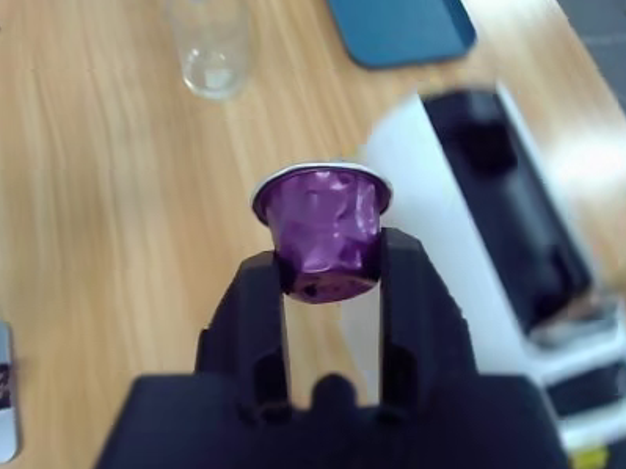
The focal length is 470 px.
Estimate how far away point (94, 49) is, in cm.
49.8
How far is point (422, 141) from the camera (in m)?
0.25
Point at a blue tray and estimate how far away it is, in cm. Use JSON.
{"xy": [396, 5], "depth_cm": 57.9}
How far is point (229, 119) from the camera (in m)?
0.49
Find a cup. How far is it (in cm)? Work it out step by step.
Pixel: (207, 13)
Endpoints: (178, 48), (248, 30)
Size in pixels = √((248 - 178)² + (48 - 30)²) = 72 px
True size ≈ 8.2 cm
Distance = focal length × true size / size in pixels = 470 × 8.2 / 72 = 53.5 cm
